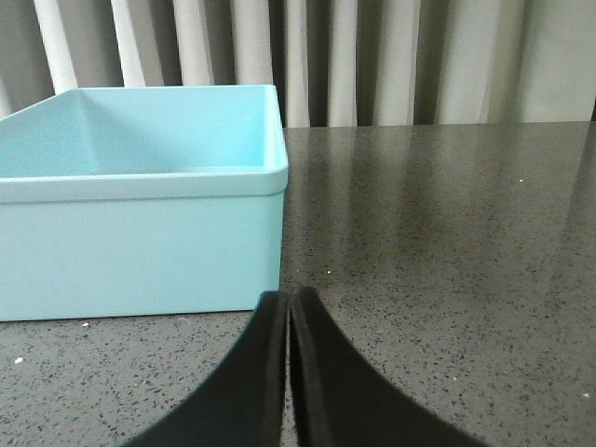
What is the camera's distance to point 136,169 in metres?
0.568

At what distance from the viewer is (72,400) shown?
248 millimetres

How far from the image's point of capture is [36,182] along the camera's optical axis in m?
0.248

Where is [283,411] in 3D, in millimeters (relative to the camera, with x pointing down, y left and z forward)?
(40, 3, 90)

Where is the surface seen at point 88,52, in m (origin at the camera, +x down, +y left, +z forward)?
(-0.237, 0.326, 0.721)

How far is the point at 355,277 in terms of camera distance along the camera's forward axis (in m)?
0.348

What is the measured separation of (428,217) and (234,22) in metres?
0.454

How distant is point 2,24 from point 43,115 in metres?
0.364

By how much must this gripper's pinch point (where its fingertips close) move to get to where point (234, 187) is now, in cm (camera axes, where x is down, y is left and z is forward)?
(-4.3, 3.6, 14.2)

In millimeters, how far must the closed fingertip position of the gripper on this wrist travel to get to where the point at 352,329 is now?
187

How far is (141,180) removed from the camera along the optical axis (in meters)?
0.252

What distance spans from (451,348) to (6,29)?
776 millimetres

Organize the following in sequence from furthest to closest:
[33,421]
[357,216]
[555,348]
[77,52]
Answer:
[77,52] → [357,216] → [555,348] → [33,421]

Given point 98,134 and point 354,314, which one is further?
point 98,134

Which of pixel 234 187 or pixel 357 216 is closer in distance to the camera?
pixel 234 187

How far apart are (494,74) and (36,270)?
70.7 centimetres

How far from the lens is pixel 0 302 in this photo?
292mm

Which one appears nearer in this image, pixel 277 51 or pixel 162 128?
pixel 162 128

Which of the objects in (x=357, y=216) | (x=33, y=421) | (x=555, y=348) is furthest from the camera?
(x=357, y=216)

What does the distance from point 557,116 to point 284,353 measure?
2.708 feet

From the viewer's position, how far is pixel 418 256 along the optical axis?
0.374 metres

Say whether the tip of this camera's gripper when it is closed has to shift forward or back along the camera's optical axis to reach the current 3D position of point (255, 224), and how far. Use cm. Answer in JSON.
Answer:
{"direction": "forward", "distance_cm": 15.5}

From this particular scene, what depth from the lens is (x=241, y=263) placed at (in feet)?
0.934

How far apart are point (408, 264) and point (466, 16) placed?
0.501 meters

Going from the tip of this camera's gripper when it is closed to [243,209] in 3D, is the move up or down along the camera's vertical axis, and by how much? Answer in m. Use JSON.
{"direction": "up", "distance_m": 0.031}

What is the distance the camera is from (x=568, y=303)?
314 mm

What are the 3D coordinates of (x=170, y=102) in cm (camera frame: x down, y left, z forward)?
(-11.9, 14.9, 53.9)
